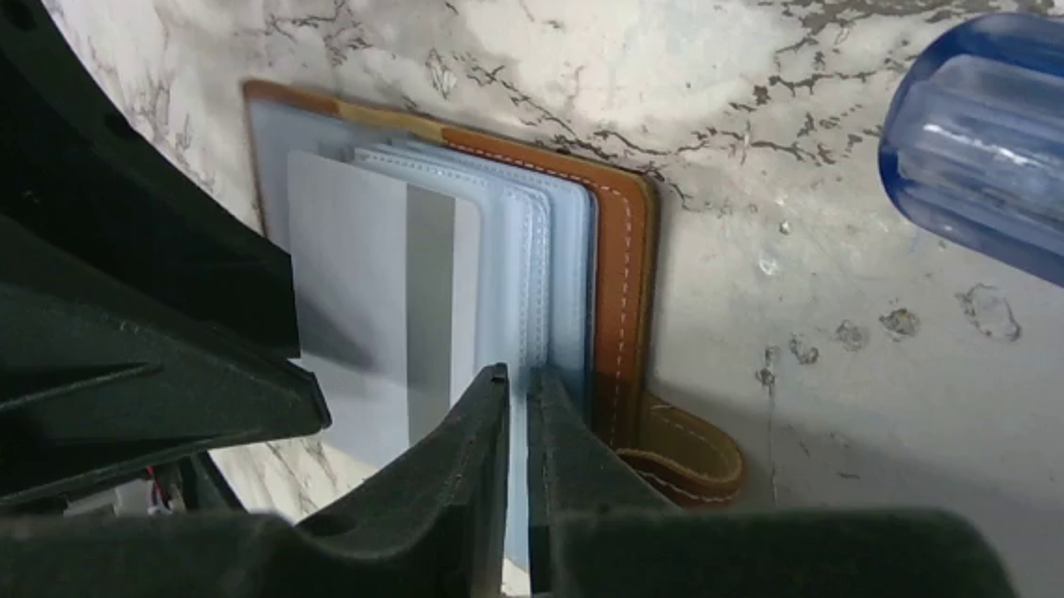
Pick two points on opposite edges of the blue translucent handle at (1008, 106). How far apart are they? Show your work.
Physical span ≈ 2.4 cm
Edges: (1008, 15), (1008, 262)
Apparent span = 262 − 15 = 247 px
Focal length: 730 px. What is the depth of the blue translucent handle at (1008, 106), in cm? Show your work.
Distance from the camera = focal length × physical span ÷ apparent span = 730 × 2.4 ÷ 247 = 7.1 cm
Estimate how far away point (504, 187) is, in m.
0.14
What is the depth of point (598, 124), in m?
0.13
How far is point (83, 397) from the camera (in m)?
0.16
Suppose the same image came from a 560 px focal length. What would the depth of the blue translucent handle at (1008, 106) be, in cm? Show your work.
Distance from the camera = focal length × physical span ÷ apparent span = 560 × 2.4 ÷ 247 = 5.4 cm
